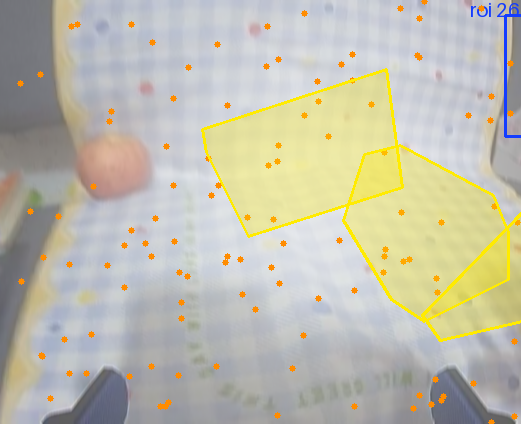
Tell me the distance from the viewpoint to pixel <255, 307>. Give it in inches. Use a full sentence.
The image puts pixel <255, 307> at a depth of 10.7 inches.
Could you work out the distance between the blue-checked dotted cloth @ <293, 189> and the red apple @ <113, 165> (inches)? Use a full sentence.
The blue-checked dotted cloth @ <293, 189> and the red apple @ <113, 165> are 7.8 inches apart.
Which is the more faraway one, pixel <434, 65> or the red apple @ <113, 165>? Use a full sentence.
From the camera's viewpoint, the farther of pixel <434, 65> and the red apple @ <113, 165> is pixel <434, 65>.
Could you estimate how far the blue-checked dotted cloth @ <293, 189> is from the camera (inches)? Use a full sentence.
The estimated depth of the blue-checked dotted cloth @ <293, 189> from the camera is 17.3 inches.
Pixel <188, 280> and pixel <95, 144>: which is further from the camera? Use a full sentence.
Looking at pixel <188, 280> and pixel <95, 144>, the one further back is pixel <95, 144>.
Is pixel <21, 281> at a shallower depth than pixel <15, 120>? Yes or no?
Yes
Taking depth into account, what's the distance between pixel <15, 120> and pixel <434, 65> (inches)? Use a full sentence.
The distance separating pixel <15, 120> and pixel <434, 65> is roughly 20.1 inches.
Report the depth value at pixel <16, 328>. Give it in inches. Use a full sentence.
The depth at pixel <16, 328> is 9.8 inches.
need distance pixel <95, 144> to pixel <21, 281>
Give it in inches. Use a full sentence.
The distance from pixel <95, 144> to pixel <21, 281> is 6.4 inches.
